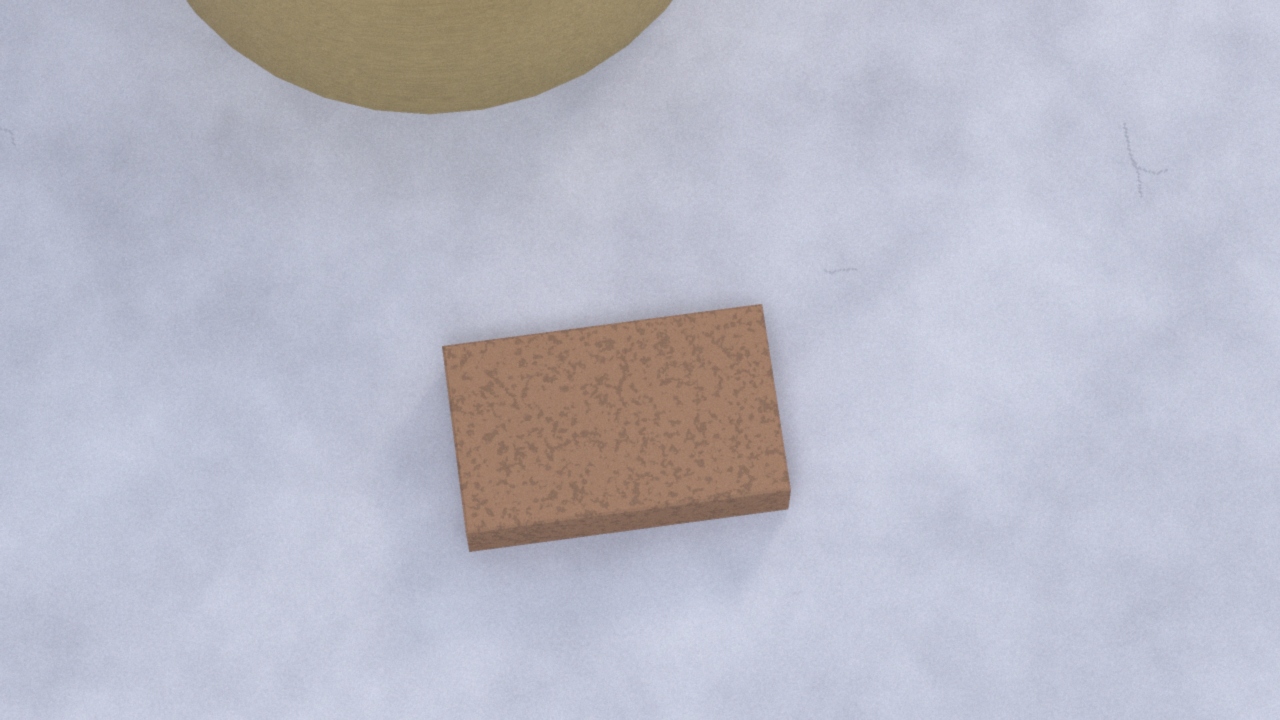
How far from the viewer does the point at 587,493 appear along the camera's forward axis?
115.6cm

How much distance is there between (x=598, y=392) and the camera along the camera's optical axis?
1.165m

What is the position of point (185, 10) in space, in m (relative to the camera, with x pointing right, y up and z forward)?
(-0.144, 0.111, 1.227)

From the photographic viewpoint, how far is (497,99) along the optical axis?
121.1 centimetres

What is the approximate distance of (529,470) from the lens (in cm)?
115.8

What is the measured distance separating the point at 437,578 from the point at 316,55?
0.535 ft

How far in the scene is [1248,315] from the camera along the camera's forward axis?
1.197 m

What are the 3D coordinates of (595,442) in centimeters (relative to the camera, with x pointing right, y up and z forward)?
(-1.3, -2.5, 116.0)

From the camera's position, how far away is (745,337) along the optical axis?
1170 mm

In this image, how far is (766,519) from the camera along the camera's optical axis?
117.8cm

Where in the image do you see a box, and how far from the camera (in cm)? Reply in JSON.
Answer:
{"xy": [616, 427], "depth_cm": 116.1}

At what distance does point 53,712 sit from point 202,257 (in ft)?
0.489

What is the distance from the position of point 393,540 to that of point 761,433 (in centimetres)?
11.7

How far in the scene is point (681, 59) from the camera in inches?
48.10

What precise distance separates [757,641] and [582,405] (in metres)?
0.088
